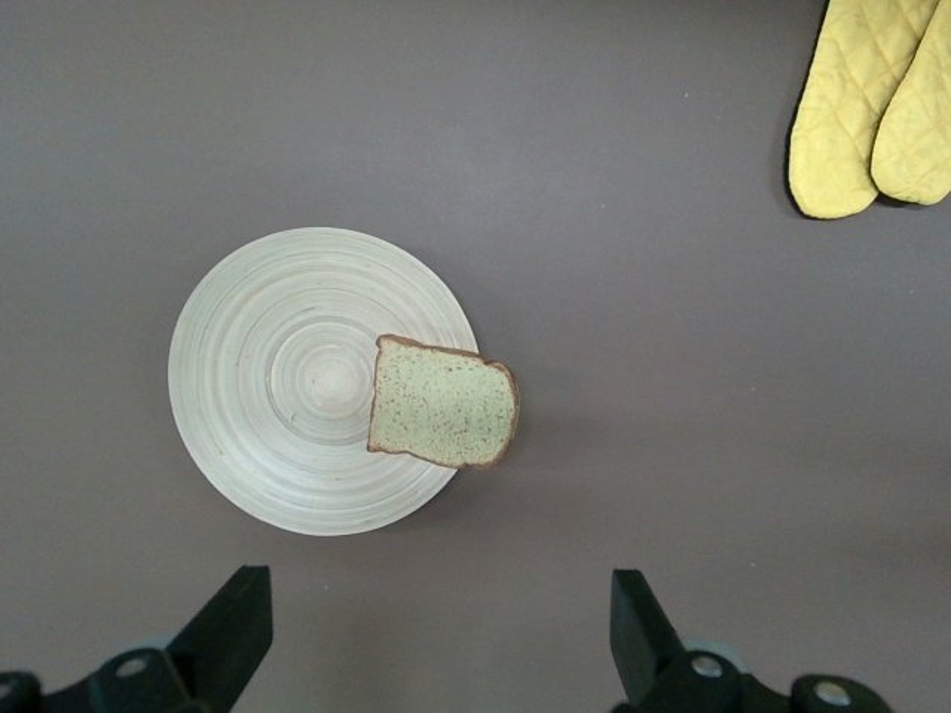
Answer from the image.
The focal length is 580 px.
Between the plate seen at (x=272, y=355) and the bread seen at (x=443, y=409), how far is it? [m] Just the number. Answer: 0.182
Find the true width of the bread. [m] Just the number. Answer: 0.141
